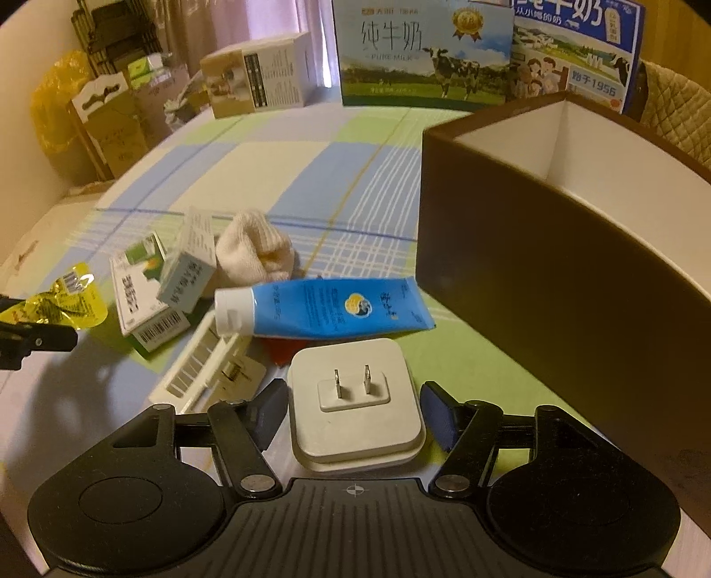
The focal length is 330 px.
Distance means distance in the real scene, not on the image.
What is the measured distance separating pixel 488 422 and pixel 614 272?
0.294ft

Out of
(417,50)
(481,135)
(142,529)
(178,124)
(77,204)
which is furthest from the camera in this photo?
(77,204)

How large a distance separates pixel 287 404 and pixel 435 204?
5.15 inches

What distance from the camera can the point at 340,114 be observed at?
469mm

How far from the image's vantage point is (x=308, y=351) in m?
0.15

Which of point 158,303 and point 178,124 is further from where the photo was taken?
point 178,124

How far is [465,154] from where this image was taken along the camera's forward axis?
0.14 metres

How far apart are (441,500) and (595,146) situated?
368 millimetres

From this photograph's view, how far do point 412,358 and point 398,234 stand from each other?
0.394 ft

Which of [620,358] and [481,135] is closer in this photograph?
[620,358]

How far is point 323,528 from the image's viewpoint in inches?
1.82

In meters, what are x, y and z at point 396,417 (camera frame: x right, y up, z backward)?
(0.016, -0.042, -0.123)

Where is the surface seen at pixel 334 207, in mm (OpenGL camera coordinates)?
(-19, 97, -312)

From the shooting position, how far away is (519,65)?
15.62 inches

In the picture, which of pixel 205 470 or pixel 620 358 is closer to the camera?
pixel 620 358

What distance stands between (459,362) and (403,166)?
9.72 inches

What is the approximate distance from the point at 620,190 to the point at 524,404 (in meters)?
0.27

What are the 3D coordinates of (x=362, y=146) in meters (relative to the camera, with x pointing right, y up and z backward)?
(0.011, 0.204, -0.389)

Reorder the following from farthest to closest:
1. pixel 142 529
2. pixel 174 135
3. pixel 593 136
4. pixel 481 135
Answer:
pixel 174 135, pixel 593 136, pixel 481 135, pixel 142 529

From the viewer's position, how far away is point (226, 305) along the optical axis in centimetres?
17.5

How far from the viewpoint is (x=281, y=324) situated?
7.33 inches

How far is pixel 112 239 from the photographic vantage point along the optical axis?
327 millimetres

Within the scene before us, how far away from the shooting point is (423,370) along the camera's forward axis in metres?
0.20
